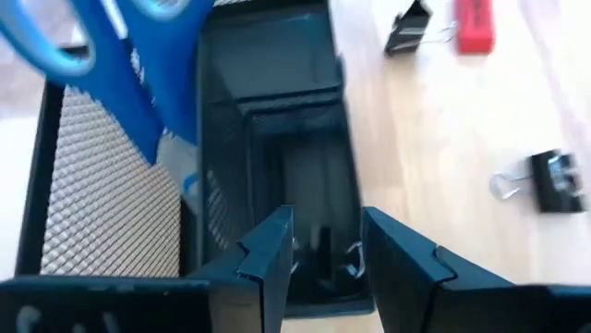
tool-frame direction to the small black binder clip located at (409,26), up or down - Up
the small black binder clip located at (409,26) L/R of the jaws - Right
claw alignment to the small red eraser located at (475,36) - 10cm right / 7cm up
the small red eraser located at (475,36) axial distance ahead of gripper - 11cm
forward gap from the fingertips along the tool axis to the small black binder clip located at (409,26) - 10cm
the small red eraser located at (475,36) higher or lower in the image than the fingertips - Higher
